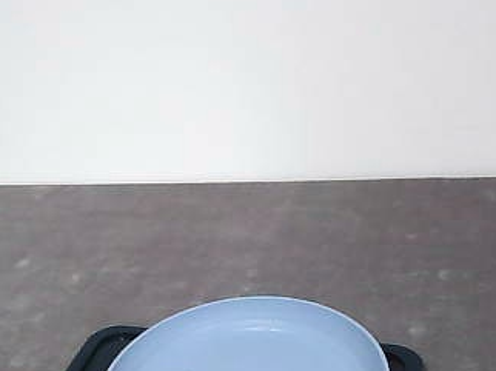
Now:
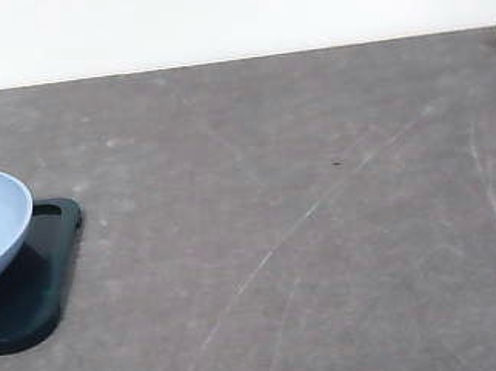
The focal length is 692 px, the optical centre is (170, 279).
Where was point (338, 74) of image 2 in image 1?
out of view
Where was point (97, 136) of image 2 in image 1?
[428, 262]
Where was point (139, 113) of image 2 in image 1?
[471, 237]
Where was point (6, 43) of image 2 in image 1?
[334, 140]
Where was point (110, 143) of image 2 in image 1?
[442, 275]
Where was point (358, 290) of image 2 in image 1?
out of view
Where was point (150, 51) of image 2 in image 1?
[481, 158]
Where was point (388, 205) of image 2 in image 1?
out of view
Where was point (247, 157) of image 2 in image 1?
out of view
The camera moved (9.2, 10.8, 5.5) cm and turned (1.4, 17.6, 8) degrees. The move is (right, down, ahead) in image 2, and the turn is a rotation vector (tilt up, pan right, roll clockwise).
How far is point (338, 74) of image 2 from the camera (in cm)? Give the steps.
Same point in image 1: out of view, so can't triangulate
Depth: about 65.5 cm
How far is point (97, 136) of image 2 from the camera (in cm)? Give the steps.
Same point in image 1: (428, 262)
Lens distortion: small
Corrected for the turn = (428, 262) rotated by (-1.4, -17.6, -8) degrees = (202, 260)
Parallax in y = 260 - 136 = 124 px
Pixels from centre = 260 - 279 = -19 px
Depth = (focal length * move down - pixels from centre * move ahead) / parallax = (692 * 10.8 - (-19) * 5.5) / 124 = (7473.6 - (-104.5)) / 124 = 7578.1 / 124 = 61.1 cm
